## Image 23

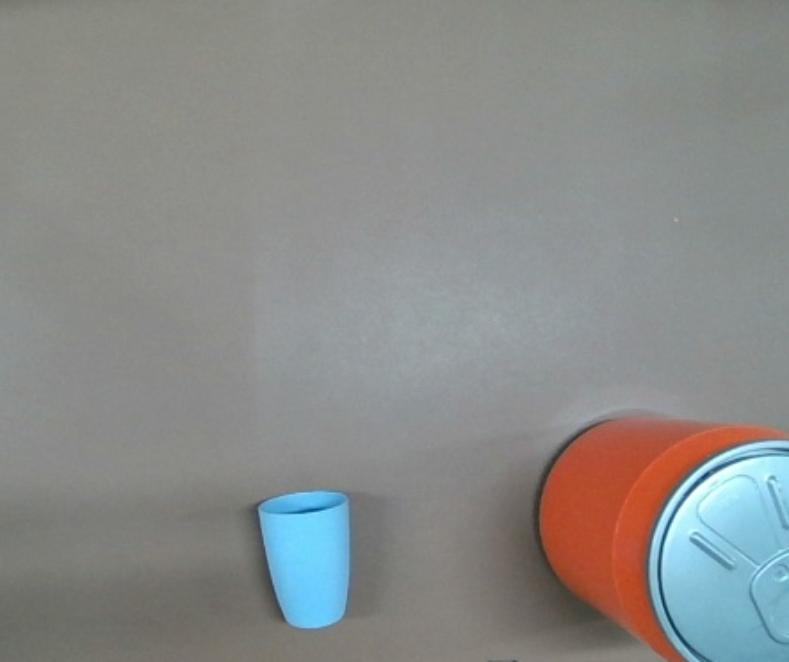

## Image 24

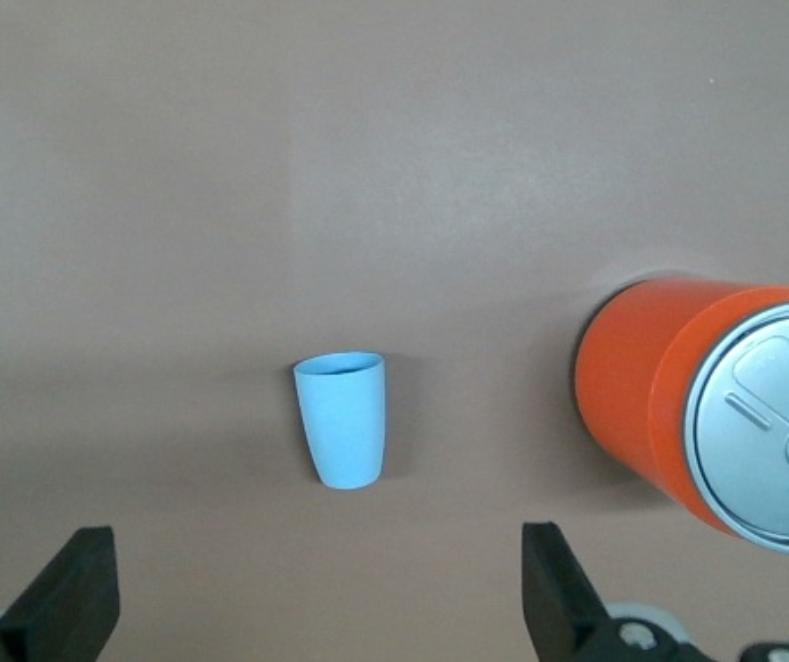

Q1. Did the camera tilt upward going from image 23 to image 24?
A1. No.

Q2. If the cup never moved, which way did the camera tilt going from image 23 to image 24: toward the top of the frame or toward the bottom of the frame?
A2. Toward the bottom of the frame.

